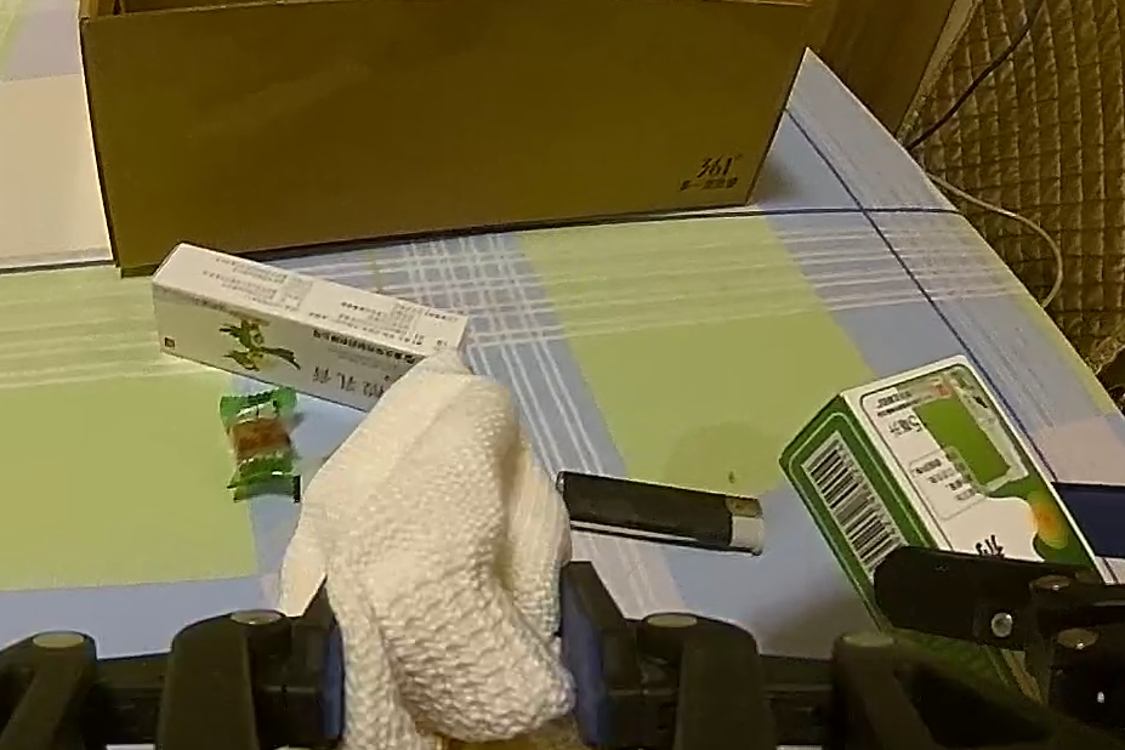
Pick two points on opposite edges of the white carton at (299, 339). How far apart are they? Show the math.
Physical size ≈ 4.5 cm
Edges: (287, 387), (316, 279)
Apparent size = √((316 − 287)² + (387 − 279)²) = 112 px
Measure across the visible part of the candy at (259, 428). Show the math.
Physical size ≈ 4.0 cm
Edges: (257, 391), (265, 496)
Apparent size = √((265 − 257)² + (496 − 391)²) = 105 px
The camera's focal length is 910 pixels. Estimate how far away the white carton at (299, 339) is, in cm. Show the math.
Distance from the camera = focal length × physical size / apparent size = 910 × 4.5 / 112 = 36.6 cm
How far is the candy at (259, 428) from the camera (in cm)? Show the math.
Distance from the camera = focal length × physical size / apparent size = 910 × 4.0 / 105 = 34.7 cm
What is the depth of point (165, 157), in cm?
35.3
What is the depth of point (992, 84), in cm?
87.8
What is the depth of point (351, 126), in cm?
36.9
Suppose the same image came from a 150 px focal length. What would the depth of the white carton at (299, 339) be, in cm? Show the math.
Distance from the camera = focal length × physical size / apparent size = 150 × 4.5 / 112 = 6.0 cm
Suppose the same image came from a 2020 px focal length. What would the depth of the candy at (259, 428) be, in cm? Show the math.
Distance from the camera = focal length × physical size / apparent size = 2020 × 4.0 / 105 = 77.0 cm
